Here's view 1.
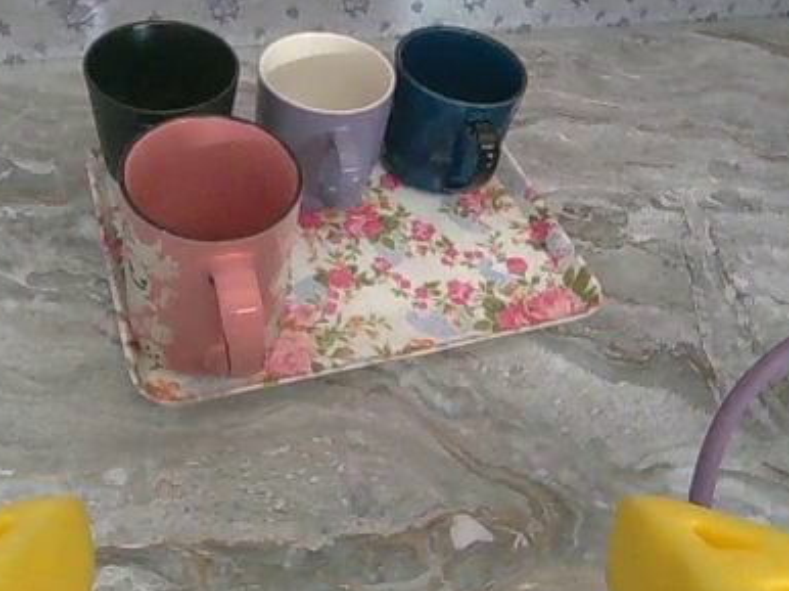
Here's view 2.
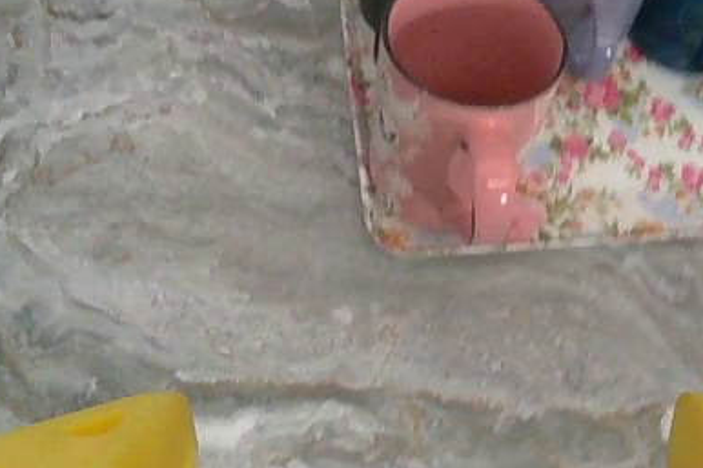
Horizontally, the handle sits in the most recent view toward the right.
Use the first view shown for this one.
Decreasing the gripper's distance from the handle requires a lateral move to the left.
